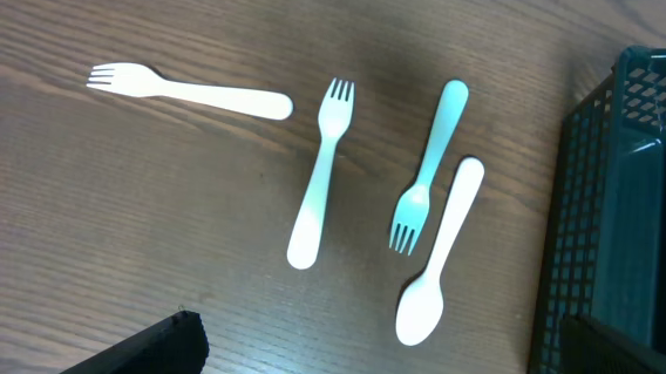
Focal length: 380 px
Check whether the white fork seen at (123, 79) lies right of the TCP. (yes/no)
No.
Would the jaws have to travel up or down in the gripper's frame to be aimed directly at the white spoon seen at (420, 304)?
Down.
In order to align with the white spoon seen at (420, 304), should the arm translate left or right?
Right.
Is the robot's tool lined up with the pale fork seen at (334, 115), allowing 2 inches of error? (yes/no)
Yes.
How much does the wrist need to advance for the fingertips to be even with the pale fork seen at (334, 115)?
Roughly 24 centimeters.
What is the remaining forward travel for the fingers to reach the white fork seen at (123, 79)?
Roughly 24 centimeters.
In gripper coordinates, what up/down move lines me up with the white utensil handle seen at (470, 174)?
5 centimeters down.
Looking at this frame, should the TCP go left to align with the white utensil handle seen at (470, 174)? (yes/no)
No.
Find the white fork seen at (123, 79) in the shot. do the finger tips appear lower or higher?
Lower.
